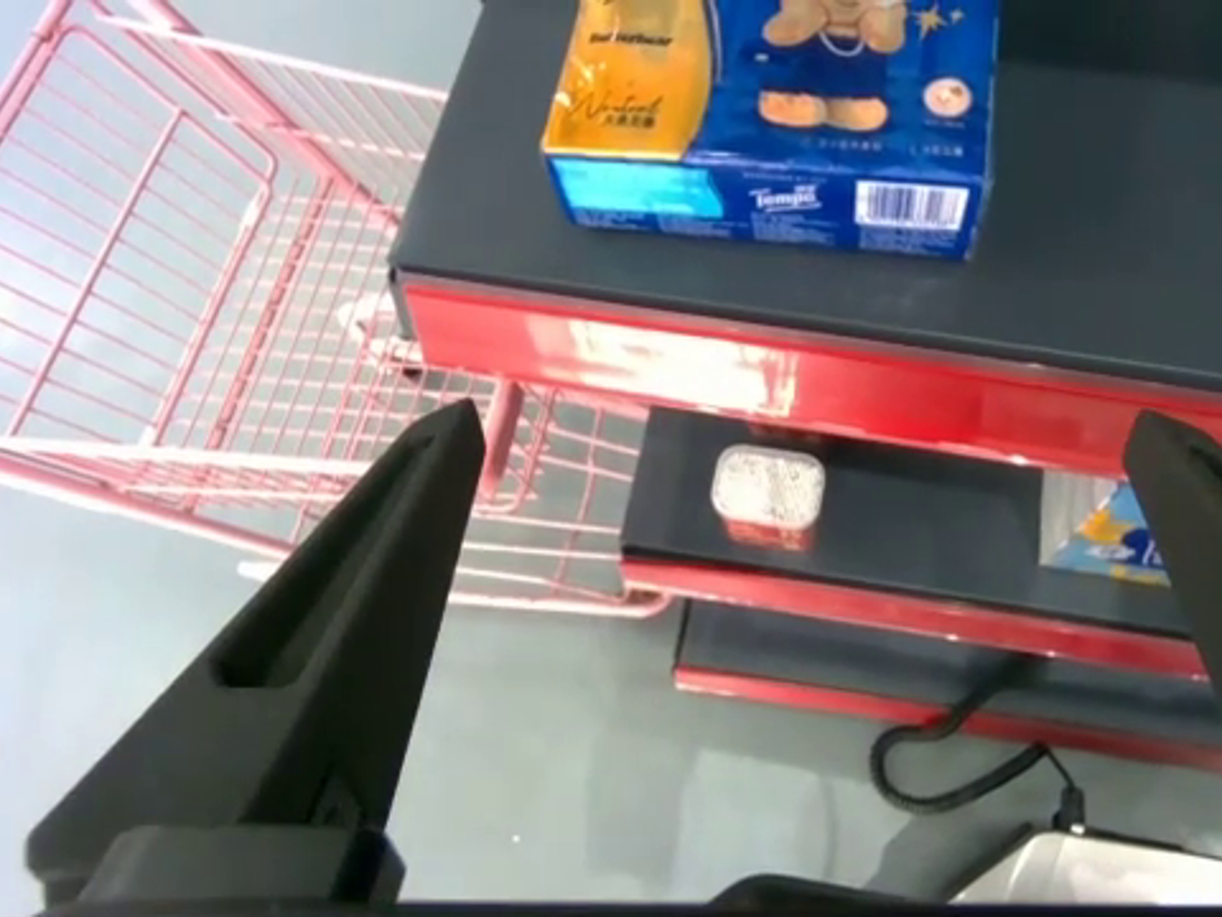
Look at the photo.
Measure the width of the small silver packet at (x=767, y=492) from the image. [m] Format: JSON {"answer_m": 0.086}
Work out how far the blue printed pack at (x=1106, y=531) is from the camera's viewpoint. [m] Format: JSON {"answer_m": 0.605}
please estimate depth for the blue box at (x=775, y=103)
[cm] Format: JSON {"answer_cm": 30.5}
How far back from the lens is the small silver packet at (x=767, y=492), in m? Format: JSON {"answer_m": 0.678}
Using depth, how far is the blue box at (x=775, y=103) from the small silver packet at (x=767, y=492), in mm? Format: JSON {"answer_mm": 401}
